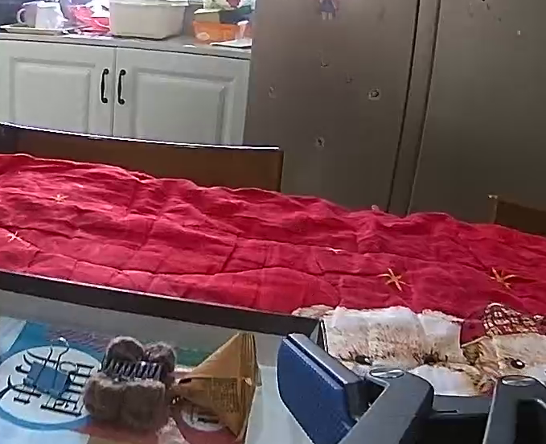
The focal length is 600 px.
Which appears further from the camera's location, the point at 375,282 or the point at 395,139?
the point at 395,139

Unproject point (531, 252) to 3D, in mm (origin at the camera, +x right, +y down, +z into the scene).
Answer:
(290, 35, 622)

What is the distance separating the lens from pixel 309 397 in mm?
121

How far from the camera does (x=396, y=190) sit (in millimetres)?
1521

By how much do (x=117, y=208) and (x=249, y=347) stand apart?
32.4cm

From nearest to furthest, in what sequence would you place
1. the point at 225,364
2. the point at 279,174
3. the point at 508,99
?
the point at 225,364 → the point at 279,174 → the point at 508,99

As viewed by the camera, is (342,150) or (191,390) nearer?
(191,390)

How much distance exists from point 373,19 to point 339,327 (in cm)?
109.9

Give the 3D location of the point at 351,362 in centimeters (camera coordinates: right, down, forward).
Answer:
(5.8, 9.8, 41.3)

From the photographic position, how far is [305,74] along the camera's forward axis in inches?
56.91

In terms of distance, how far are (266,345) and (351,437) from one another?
0.318 metres

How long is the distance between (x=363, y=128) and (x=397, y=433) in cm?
143.6

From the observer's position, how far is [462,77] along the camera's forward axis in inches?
55.37

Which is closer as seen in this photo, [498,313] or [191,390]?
[191,390]

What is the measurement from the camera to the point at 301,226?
0.621 m

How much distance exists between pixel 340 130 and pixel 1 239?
3.577 feet

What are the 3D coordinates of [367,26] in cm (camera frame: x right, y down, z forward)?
(24.3, -46.2, 138.7)

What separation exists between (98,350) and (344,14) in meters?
1.201

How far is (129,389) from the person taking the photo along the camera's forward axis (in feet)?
1.007

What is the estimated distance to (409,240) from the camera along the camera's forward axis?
0.621 metres

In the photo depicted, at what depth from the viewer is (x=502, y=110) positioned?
1.423 metres

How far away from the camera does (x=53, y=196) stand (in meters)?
0.596

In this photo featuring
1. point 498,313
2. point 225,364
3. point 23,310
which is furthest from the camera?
point 498,313
